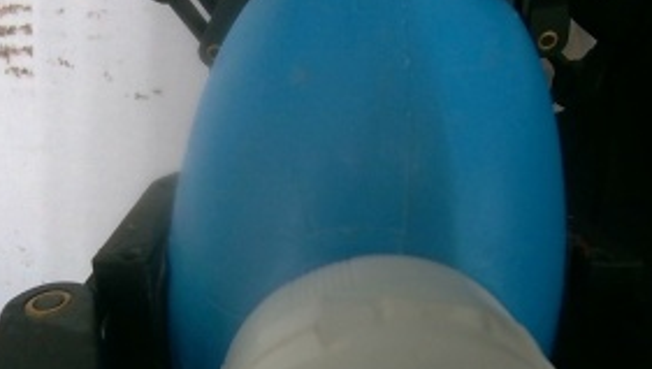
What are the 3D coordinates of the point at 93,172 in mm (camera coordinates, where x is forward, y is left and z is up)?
(290, 138, 7)

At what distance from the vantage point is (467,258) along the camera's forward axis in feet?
0.224

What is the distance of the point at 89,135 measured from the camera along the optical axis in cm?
28.3

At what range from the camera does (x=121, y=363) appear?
0.076 metres

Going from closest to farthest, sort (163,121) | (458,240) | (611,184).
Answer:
(458,240)
(163,121)
(611,184)

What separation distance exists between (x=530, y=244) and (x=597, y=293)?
0.62 inches

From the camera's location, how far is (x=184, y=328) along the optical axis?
2.92 inches

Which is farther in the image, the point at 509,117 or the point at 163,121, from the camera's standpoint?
the point at 163,121

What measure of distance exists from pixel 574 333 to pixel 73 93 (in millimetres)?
276

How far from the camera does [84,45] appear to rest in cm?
26.8

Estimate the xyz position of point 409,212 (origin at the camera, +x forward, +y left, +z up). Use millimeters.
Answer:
(67, -11, -4)

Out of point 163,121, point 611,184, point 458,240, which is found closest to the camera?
point 458,240

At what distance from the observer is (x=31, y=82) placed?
0.893 ft

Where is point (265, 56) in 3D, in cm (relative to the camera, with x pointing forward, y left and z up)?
(7.3, 0.9, 1.9)

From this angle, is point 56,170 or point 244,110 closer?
point 244,110

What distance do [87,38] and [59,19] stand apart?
1.7 centimetres

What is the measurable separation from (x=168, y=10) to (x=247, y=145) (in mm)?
226

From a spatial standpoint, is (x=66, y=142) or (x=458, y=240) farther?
(x=66, y=142)

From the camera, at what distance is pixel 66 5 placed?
26.1 cm

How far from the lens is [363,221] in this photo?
6.7cm

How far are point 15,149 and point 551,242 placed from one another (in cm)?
30.0

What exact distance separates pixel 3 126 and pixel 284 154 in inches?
10.98

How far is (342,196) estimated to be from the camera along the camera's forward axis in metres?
0.068
